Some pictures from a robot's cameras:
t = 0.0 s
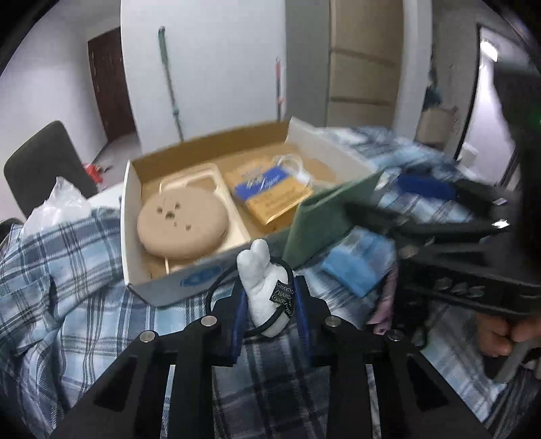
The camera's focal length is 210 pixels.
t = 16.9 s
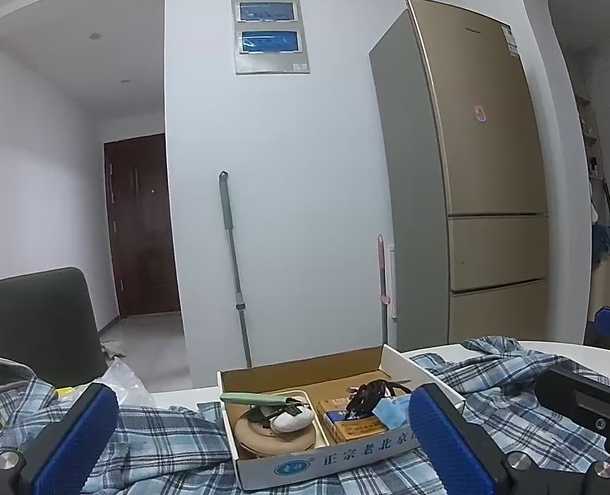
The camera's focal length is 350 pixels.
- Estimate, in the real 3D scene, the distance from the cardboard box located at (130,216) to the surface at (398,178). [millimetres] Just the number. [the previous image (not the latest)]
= 246
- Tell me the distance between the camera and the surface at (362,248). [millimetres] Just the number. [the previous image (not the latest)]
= 142
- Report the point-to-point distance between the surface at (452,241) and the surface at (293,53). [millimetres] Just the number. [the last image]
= 1048
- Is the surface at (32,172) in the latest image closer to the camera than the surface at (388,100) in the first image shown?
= No
